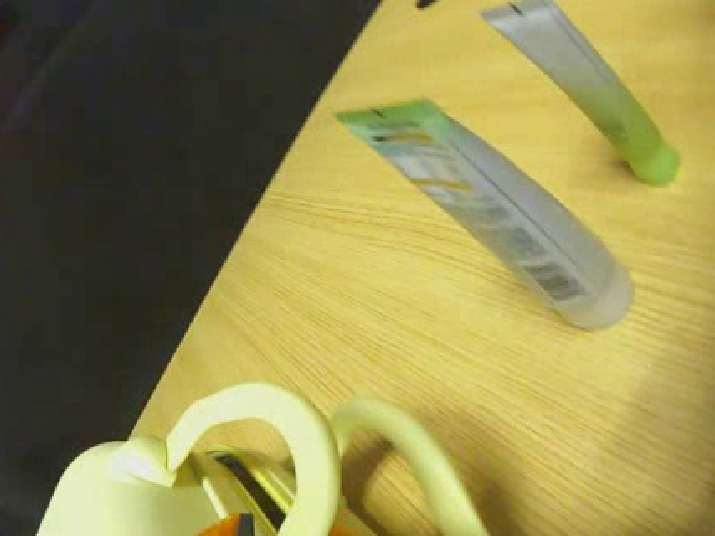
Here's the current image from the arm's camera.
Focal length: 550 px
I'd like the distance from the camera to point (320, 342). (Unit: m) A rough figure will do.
0.46 m
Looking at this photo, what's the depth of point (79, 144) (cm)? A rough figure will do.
52 cm
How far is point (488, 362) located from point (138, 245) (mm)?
455 mm
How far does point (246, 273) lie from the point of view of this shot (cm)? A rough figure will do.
62 cm
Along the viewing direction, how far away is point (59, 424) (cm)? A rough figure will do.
59 cm
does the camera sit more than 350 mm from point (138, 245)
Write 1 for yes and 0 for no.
1
